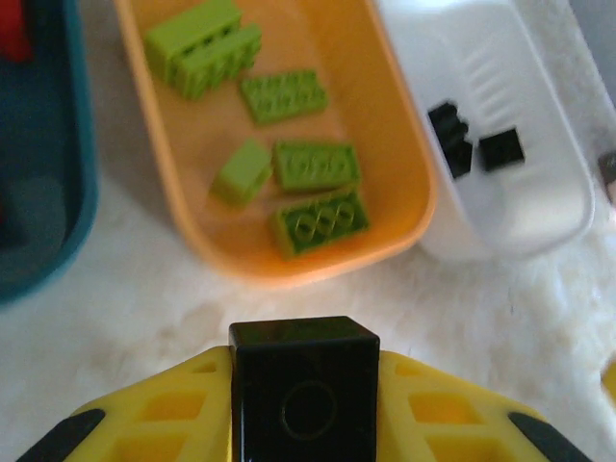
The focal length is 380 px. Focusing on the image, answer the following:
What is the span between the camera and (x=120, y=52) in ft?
0.805

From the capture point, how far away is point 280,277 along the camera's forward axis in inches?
7.13

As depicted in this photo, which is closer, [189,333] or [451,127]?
[189,333]

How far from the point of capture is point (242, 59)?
10.00 inches

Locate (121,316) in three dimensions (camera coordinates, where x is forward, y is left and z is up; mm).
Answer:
(209, 100, -45)

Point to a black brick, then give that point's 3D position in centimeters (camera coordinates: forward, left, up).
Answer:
(302, 385), at (7.4, 0.0, -3.0)

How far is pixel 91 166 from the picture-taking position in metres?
0.159

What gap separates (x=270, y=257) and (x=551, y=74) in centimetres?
44.3

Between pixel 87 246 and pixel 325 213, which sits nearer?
pixel 87 246

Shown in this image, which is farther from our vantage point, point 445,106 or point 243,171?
point 445,106

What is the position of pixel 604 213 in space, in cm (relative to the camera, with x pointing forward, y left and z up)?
(42.8, -34.7, 2.4)

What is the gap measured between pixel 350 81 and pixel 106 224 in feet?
0.641

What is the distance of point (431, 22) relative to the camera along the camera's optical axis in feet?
1.170

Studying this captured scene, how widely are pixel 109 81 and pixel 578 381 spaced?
1.487 ft

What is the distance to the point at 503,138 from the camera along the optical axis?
338mm

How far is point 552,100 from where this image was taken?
12.60 inches

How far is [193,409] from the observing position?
73 mm

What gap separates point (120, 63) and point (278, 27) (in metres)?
0.124
